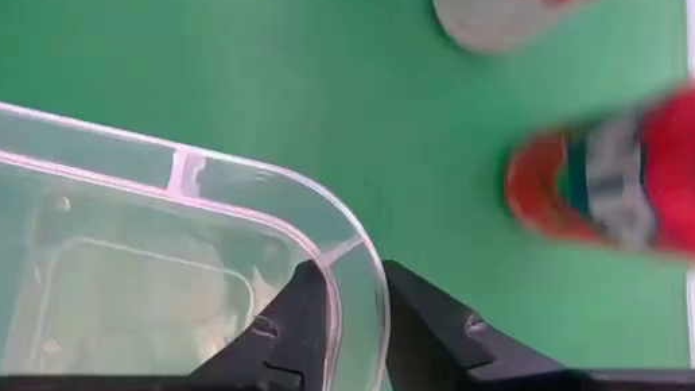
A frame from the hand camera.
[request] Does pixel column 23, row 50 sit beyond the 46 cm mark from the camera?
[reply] no
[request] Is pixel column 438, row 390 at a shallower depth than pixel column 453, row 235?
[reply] yes
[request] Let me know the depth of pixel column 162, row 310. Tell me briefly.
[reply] The range from the camera to pixel column 162, row 310 is 23 cm.
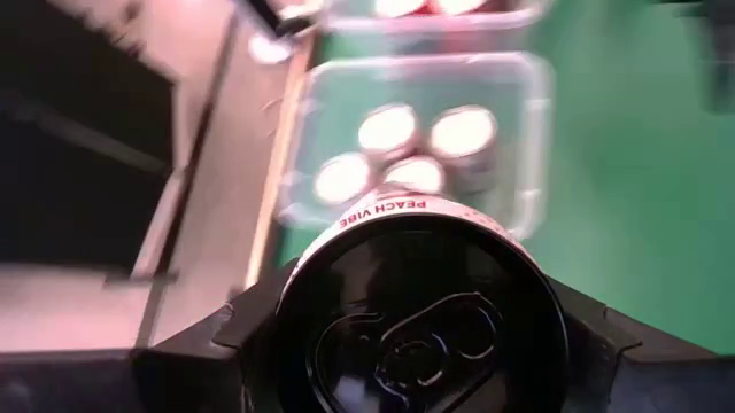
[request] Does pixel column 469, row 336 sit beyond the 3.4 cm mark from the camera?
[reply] yes
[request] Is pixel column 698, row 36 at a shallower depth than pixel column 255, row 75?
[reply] yes
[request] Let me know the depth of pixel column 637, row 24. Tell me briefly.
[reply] The range from the camera to pixel column 637, row 24 is 46 cm.
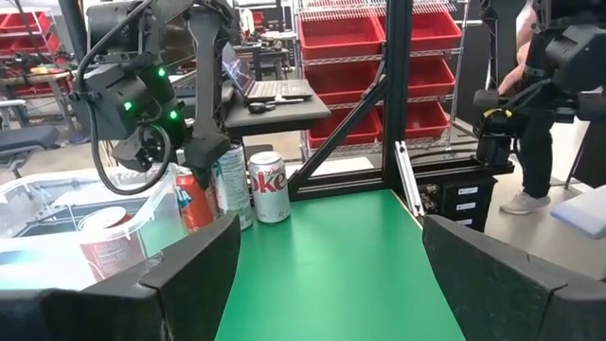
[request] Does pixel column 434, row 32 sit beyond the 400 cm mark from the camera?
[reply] no
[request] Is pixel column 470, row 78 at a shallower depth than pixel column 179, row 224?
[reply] no
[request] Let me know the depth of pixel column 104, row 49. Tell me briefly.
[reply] The range from the camera to pixel column 104, row 49 is 36 cm.
